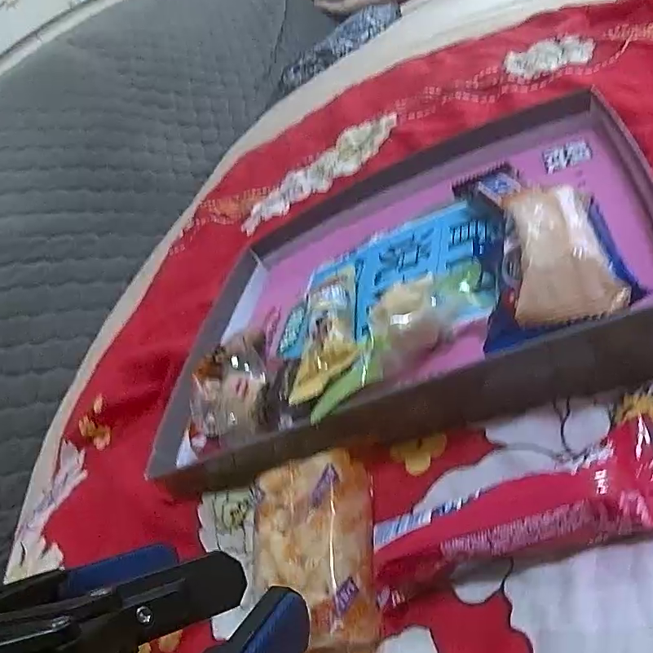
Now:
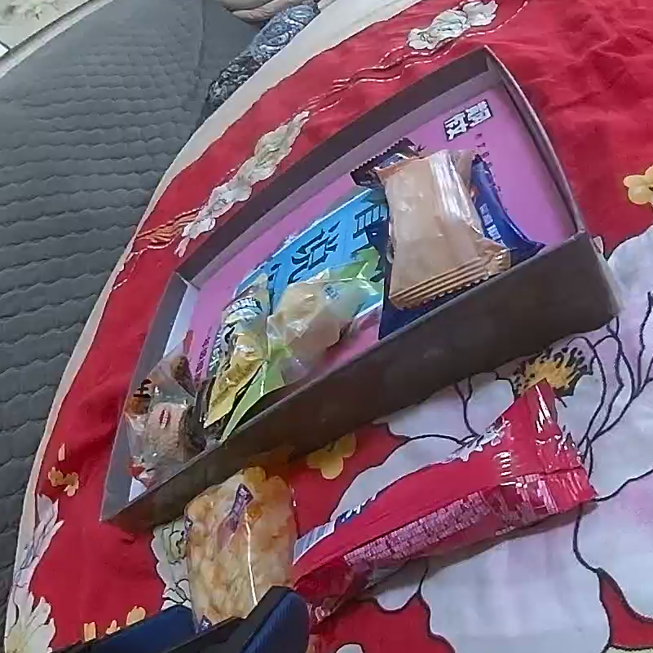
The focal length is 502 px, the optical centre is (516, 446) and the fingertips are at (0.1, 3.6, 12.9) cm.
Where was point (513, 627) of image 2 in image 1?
[591, 625]
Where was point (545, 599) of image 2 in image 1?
[626, 603]
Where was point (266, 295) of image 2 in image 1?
[353, 287]
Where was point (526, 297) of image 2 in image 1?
[625, 335]
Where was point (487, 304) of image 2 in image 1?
[590, 336]
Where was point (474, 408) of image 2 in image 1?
[570, 427]
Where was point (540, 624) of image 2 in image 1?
[617, 625]
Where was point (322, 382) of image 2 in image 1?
[426, 381]
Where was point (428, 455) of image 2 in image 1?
[523, 464]
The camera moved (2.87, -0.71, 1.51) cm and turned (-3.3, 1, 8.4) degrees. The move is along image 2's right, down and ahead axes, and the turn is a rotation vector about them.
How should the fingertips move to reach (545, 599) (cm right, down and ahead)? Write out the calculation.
In image 1: (626, 603)
Lens distortion: too large to triangulate
Depth by eye ~ 12.6 cm
Right of the camera ~ 0.8 cm
Down from the camera ~ 4.0 cm
Offset = (right, down, depth) - fingertips = (0.8, 4.0, 12.6) - (0.1, 3.6, 12.9) = (0.7, 0.4, -0.3) cm
Between the fingers? yes
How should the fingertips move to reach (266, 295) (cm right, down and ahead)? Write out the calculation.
In image 1: (353, 287)
Lens distortion: too large to triangulate
Depth by eye ~ 25.0 cm
Right of the camera ~ -14.2 cm
Down from the camera ~ -8.5 cm
Offset = (right, down, depth) - fingertips = (-14.2, -8.5, 25.0) - (0.1, 3.6, 12.9) = (-14.3, -12.1, 12.1) cm
Between the fingers? no
